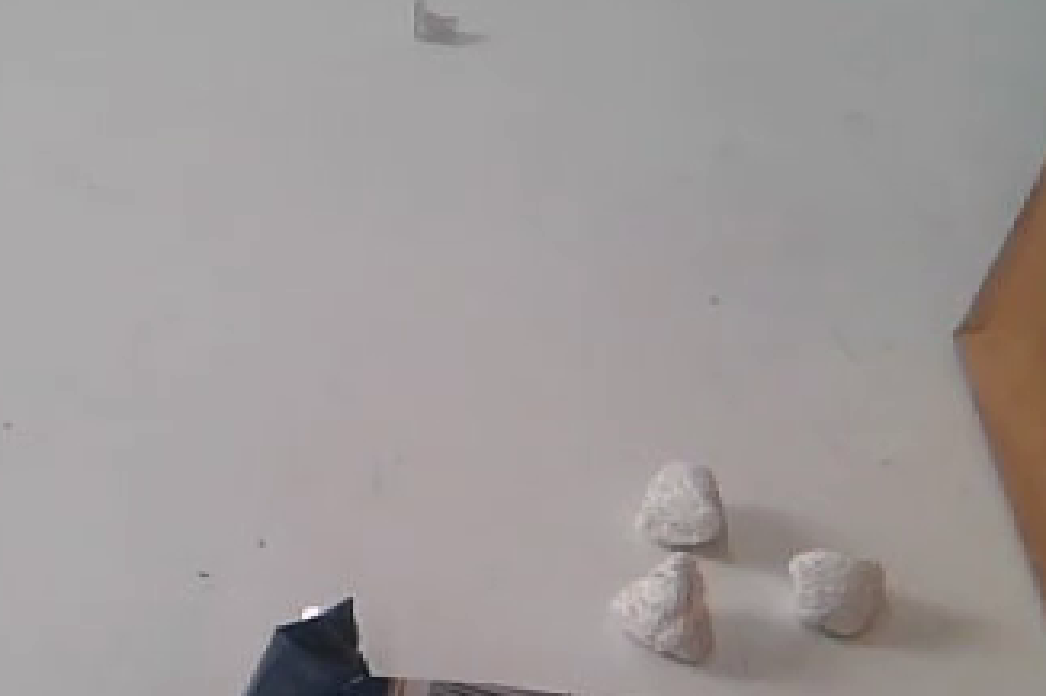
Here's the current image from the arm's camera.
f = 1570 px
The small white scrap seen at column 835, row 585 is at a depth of 0.289 meters.
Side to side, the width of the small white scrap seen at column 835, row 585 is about 0.016 meters.
